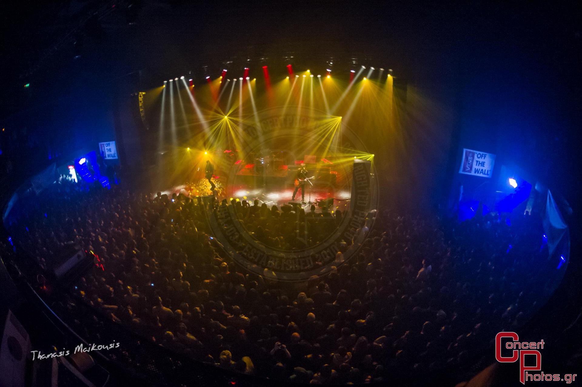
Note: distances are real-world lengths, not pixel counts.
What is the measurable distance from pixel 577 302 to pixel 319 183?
36.2 ft

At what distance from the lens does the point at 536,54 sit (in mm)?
6672

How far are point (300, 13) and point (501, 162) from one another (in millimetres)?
7707

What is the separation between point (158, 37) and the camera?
835cm

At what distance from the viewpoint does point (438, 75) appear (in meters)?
10.3

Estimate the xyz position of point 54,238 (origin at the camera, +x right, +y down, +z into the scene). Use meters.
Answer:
(-5.06, 0.96, 6.17)

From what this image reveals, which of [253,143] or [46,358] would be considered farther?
[253,143]

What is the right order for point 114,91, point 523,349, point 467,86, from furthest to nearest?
point 114,91, point 467,86, point 523,349

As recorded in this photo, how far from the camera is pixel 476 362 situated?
3.13m

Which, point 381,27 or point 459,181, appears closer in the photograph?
point 381,27

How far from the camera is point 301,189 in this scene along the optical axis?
1351 cm

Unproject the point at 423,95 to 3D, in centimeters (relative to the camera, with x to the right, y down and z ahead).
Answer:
(531, -393, 1155)

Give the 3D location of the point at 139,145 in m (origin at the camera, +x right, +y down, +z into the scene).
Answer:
(-7.72, -2.46, 14.67)

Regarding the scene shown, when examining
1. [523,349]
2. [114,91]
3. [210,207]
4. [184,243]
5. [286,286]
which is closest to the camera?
[523,349]

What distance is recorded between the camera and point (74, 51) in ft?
26.6

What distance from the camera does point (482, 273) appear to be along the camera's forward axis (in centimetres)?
505

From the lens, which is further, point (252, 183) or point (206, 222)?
point (252, 183)

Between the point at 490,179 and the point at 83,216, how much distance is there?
12383 mm

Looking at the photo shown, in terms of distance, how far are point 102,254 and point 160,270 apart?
1431 mm

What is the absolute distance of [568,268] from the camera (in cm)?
491

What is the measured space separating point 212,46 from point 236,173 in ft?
26.2

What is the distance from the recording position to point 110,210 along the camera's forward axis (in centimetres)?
800

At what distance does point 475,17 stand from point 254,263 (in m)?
7.81
